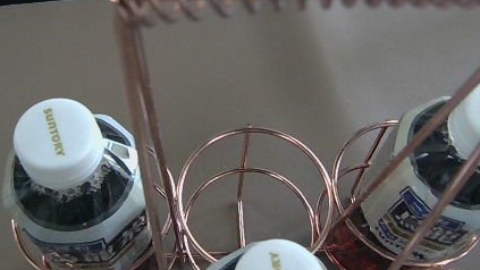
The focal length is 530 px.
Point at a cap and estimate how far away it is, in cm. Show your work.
Location: (58, 137)
Endpoints: (37, 104), (81, 183)
Size in the image = √((81 - 37)² + (183 - 104)²) = 90 px
Real size ≈ 3.3 cm
Depth = focal length · real size / size in the image = 530 · 3.3 / 90 = 19.4 cm
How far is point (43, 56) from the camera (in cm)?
47.6
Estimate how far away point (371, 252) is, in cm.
31.8
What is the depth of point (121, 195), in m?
0.217
